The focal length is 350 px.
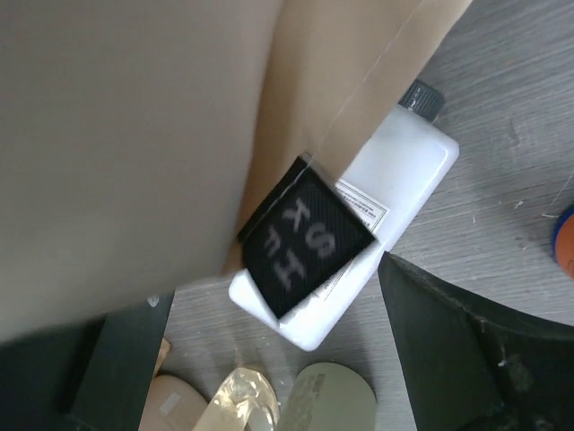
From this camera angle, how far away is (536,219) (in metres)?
0.210

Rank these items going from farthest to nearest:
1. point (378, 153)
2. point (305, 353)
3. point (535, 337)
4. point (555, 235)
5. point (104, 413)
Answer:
point (305, 353) → point (555, 235) → point (378, 153) → point (104, 413) → point (535, 337)

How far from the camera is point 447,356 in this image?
0.090 meters

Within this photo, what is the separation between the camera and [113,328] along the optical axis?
97 mm

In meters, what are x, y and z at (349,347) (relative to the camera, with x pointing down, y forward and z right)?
(0.101, 0.278, 0.053)

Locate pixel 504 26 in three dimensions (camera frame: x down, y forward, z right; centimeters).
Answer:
(-10.5, 18.9, 12.1)

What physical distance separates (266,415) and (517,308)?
0.220 meters

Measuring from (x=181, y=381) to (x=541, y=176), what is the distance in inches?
13.65

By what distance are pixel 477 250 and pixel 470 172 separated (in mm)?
51

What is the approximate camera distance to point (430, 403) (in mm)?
101

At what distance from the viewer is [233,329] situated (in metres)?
0.312

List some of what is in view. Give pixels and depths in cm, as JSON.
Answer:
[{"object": "white bottle", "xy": [395, 171], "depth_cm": 18.7}]

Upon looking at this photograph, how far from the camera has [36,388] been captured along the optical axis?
2.64 inches

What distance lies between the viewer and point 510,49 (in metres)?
0.191

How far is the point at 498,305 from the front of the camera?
0.294 feet

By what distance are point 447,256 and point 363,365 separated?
0.365ft

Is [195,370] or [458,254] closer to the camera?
[458,254]

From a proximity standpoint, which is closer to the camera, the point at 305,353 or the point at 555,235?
the point at 555,235
